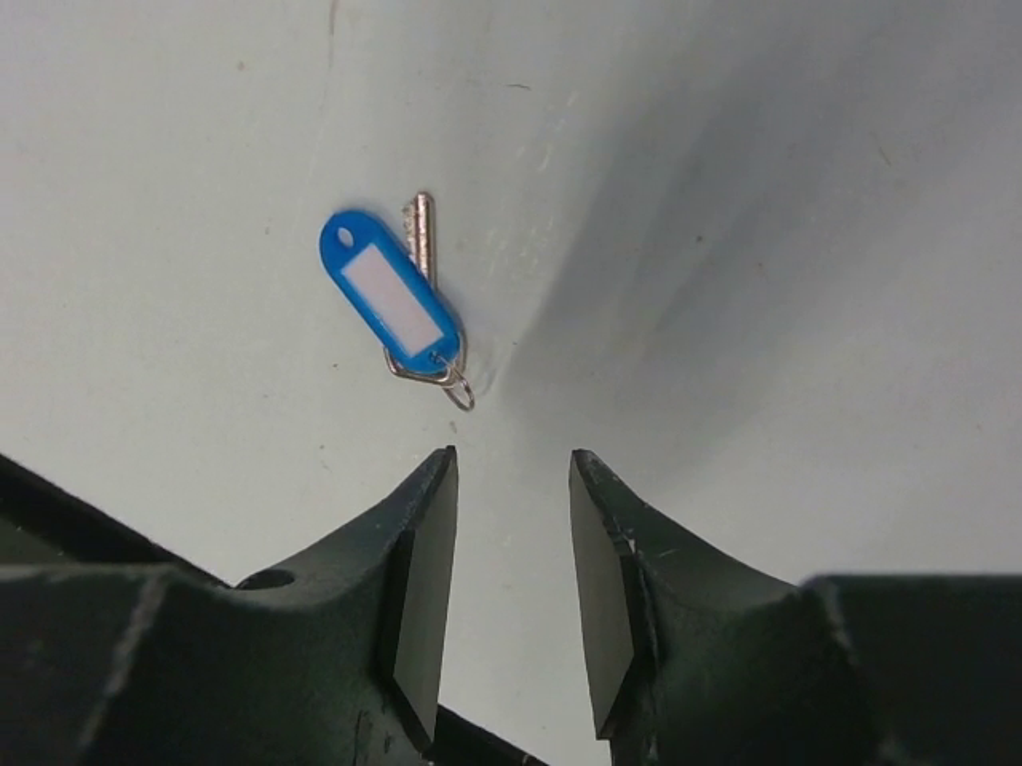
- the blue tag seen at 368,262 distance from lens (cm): 16.6
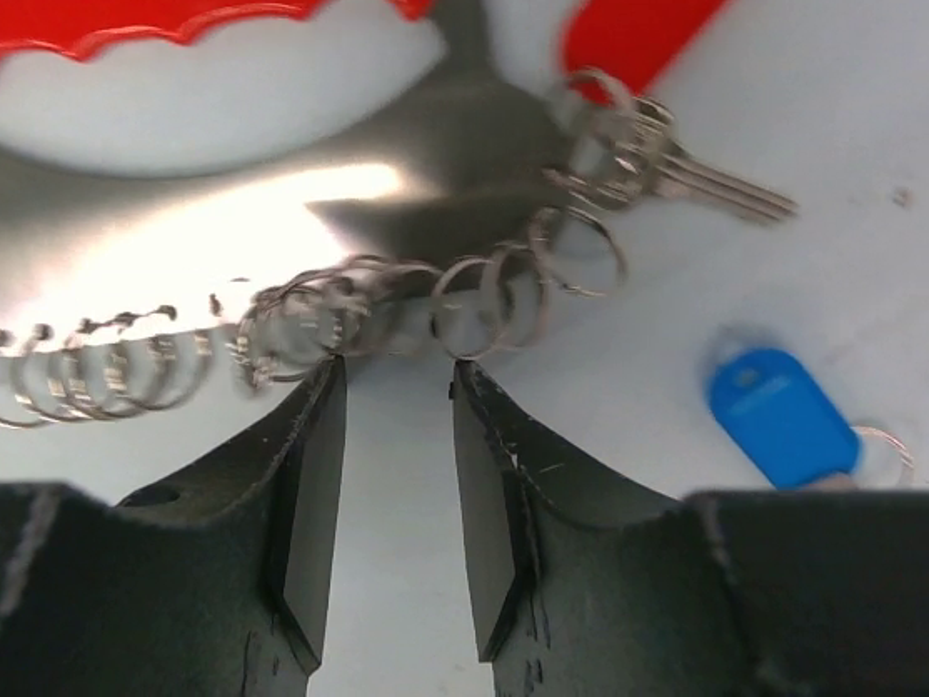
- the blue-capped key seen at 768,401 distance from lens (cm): 14.6
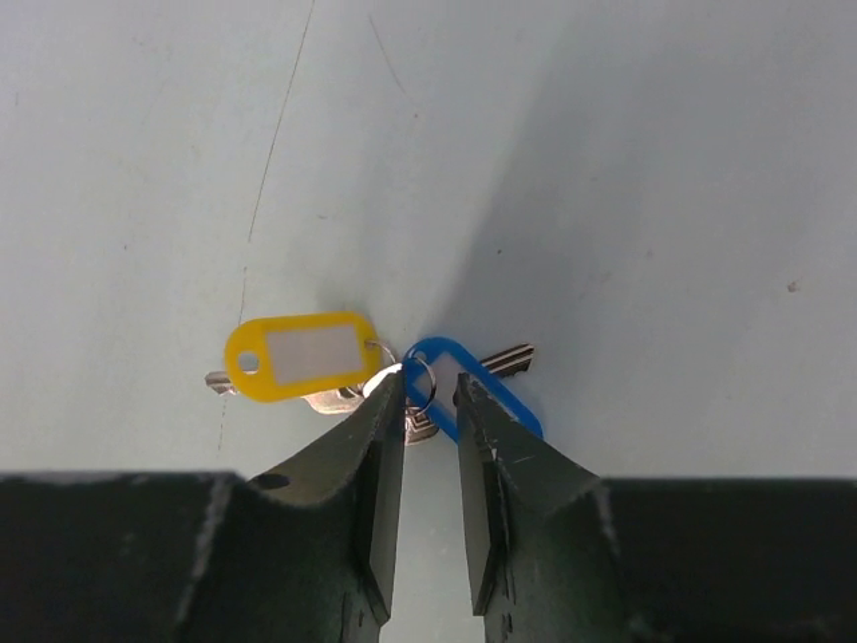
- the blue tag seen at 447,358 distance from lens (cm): 15.9
